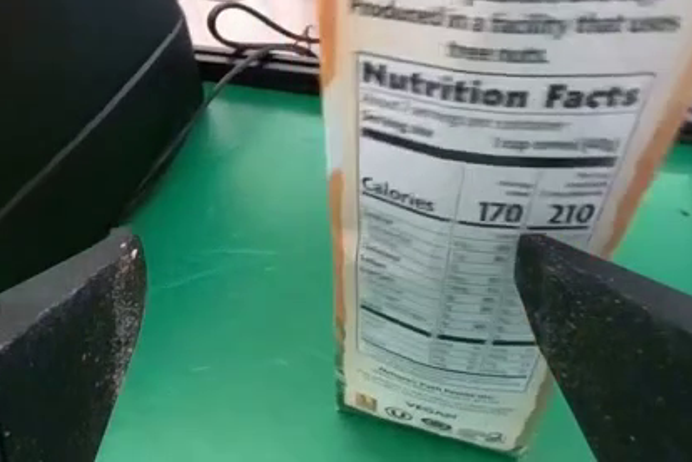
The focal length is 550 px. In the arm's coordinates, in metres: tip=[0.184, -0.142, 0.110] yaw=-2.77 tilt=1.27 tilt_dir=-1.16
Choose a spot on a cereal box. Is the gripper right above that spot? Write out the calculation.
Cereal box: pixel (505, 146)
Where the gripper would land: below the picture
Gap right in the picture ≈ 0.030 m
Gap up in the picture ≈ 0.003 m
Picture right, in the arm's axes = (cos(yaw), sin(yaw)) = (cos(-2.77), sin(-2.77)) = (-0.932, -0.363)
Picture up, in the arm's axes = (-sin(yaw), cos(yaw)) = (0.363, -0.932)
Move = gap right * picture right + gap up * picture up = 0.030 * (-0.932, -0.363) + 0.003 * (0.363, -0.932) = (-0.027, -0.014) m
Target = tip + move = (0.184, -0.142) + (-0.027, -0.014) = (0.157, -0.156) m
Length of the move = sqrt((-0.027)^2 + (-0.014)^2) = 0.030 m
Lined up (within 0.02 m)? 0.030 >= 0.02, so no
